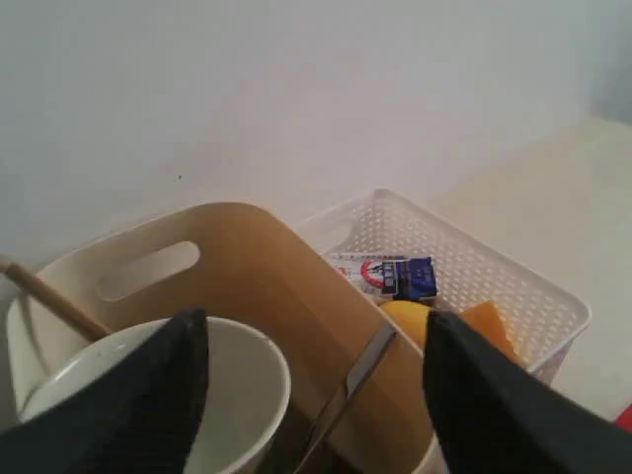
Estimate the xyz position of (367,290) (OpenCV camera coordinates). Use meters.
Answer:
(0.046, 0.065, 0.413)

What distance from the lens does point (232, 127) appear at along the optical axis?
1.186ft

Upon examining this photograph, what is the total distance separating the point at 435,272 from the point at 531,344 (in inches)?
3.94

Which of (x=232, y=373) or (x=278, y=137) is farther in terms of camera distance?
(x=278, y=137)

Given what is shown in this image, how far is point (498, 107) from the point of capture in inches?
22.62

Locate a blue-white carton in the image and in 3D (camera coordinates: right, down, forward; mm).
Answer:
[394, 276], at (70, 53, 423)

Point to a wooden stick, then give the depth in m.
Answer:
(49, 296), 0.298 m

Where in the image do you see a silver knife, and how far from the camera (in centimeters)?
(361,367), 27.6 centimeters

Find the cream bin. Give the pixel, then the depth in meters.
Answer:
(148,268), 0.373 meters

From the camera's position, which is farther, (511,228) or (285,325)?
(511,228)

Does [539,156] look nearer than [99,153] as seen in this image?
No

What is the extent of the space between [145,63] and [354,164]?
220 mm

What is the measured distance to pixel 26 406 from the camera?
0.770ft

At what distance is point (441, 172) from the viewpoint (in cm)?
56.6

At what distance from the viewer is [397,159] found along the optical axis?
1.651ft

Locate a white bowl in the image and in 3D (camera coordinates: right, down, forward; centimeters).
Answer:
(241,391), at (-3.8, 9.3, 25.8)

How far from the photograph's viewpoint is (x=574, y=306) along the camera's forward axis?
0.336 m

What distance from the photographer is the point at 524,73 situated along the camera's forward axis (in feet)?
1.889

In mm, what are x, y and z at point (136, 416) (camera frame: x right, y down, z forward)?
(-27, 31, 76)

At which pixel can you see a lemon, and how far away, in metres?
[405, 318], 0.373 metres

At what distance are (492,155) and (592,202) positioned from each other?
12.5 centimetres

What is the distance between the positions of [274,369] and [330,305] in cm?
6.6

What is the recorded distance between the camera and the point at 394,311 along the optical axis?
0.381 metres
